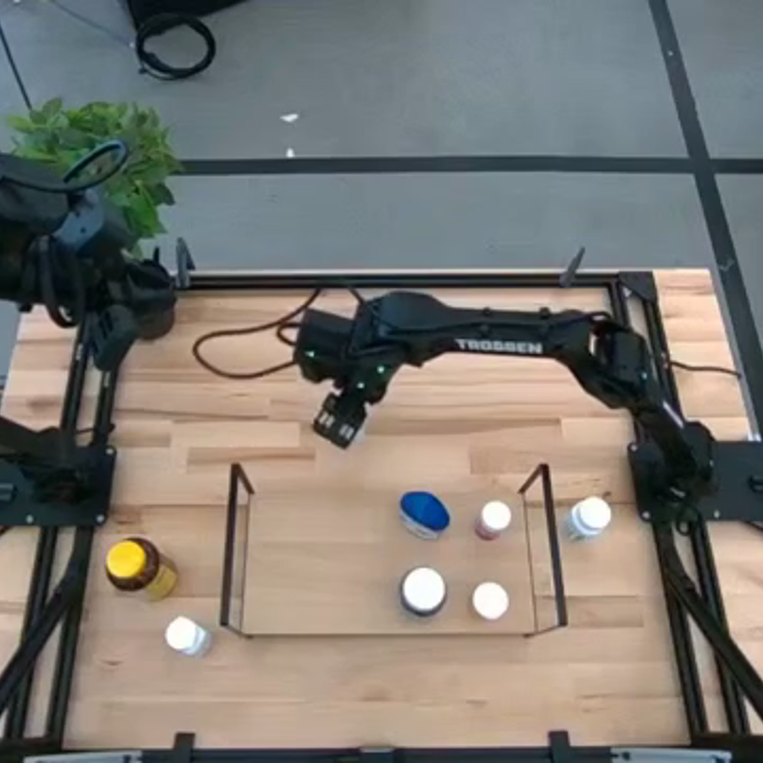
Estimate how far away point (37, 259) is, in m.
0.564
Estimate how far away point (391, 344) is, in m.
0.737
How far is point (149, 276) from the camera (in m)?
0.676
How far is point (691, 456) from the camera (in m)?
0.886
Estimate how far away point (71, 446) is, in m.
0.925
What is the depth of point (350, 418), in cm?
87.3
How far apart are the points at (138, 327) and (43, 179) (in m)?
0.136
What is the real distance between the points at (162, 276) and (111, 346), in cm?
13.3
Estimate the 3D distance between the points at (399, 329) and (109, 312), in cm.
29.9
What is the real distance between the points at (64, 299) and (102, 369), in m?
0.071
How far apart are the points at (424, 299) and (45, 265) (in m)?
0.381
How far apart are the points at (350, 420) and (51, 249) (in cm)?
42.0
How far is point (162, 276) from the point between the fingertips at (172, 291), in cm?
1.8
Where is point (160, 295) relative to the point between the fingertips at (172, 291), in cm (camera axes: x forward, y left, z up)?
-3.4, 0.3, -0.9
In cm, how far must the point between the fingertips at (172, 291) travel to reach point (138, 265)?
4.3
